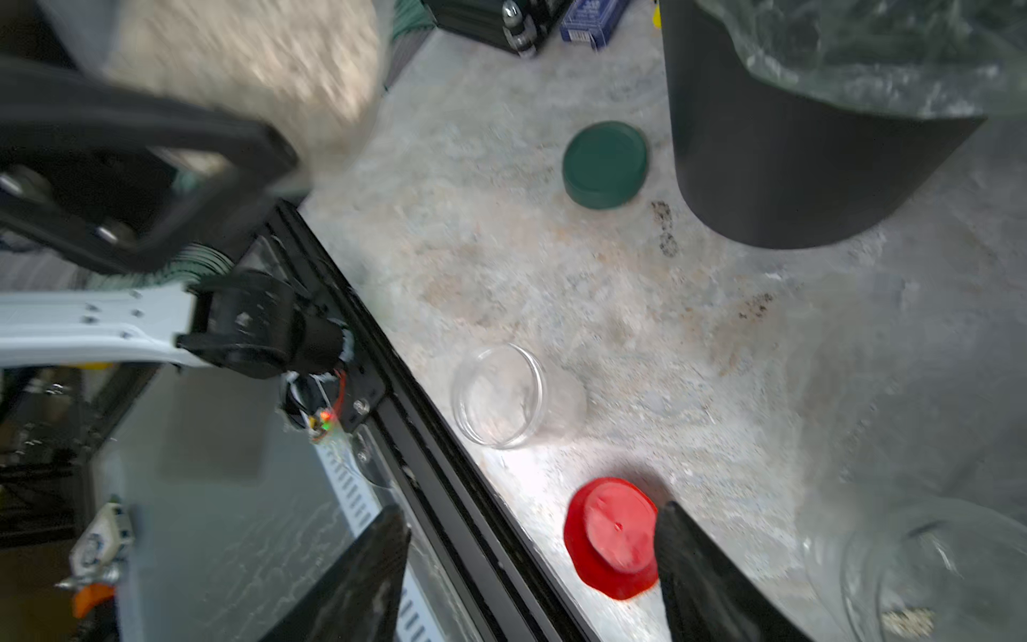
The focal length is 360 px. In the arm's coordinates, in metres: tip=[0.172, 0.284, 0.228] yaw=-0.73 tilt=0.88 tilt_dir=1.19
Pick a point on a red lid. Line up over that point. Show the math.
Red lid: pixel (611, 513)
Where the gripper would land: (626, 480)
Gap right in the picture ≈ -0.014 m
Gap up in the picture ≈ -0.022 m
Picture right, in the arm's axes = (cos(yaw), sin(yaw)) = (cos(-0.73), sin(-0.73)) = (0.745, -0.667)
Picture up, in the arm's axes = (-sin(yaw), cos(yaw)) = (0.667, 0.745)
Move = gap right × picture right + gap up × picture up = -0.014 × (0.745, -0.667) + (-0.022) × (0.667, 0.745) = (-0.025, -0.007) m
Target = tip + move = (0.172, 0.284) + (-0.025, -0.007) = (0.147, 0.277) m
Length of the move = √((-0.025)² + (-0.007)²) = 0.026 m
Lined up to begin with (within 0.02 m)? 0.026 ≥ 0.02, so no
